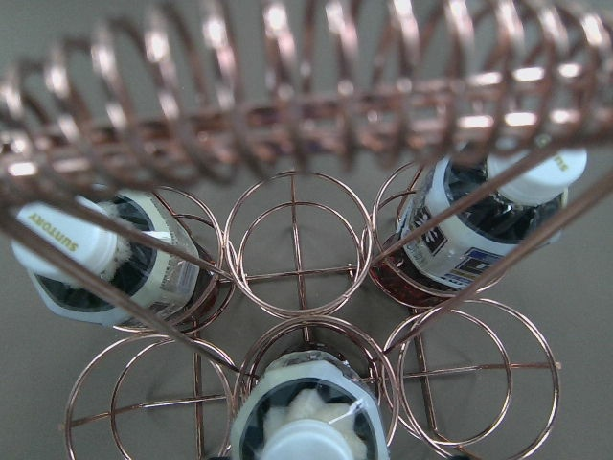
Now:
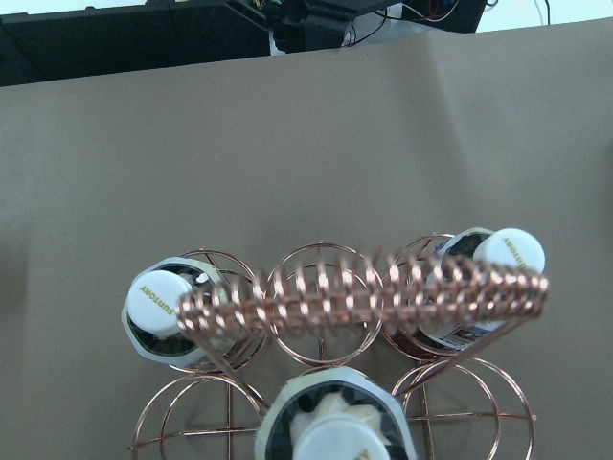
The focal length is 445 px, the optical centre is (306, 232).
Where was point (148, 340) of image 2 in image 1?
[60, 291]
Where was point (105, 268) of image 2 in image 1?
hidden
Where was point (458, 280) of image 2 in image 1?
moved
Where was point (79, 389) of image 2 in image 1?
[21, 360]
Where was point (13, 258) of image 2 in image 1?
out of view
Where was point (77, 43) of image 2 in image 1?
out of view
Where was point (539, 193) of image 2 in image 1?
hidden
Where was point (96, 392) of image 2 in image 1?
[40, 363]
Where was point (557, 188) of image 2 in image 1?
hidden
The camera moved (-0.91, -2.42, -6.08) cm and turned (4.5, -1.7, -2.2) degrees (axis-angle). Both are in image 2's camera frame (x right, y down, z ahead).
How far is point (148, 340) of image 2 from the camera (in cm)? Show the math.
Match in image 1: (60, 291)
Lens distortion: small
With the camera's turn undone = (60, 291) rotated by (-4.5, 1.7, 2.2) degrees = (71, 316)
Disparity in x = 71 - 148 = -77 px
Pixels from centre = 71 - 306 = -235 px
Depth = (focal length * move right - pixels from centre * move ahead) / disparity = (445 * (-0.91) - (-235) * (-6.08)) / (-77) = (-404.95 - 1428.8) / (-77) = -1833.75 / (-77) = 23.8 cm
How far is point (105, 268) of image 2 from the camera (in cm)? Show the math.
Match in image 1: hidden, so can't triangulate
Depth by eye ~ 43.1 cm
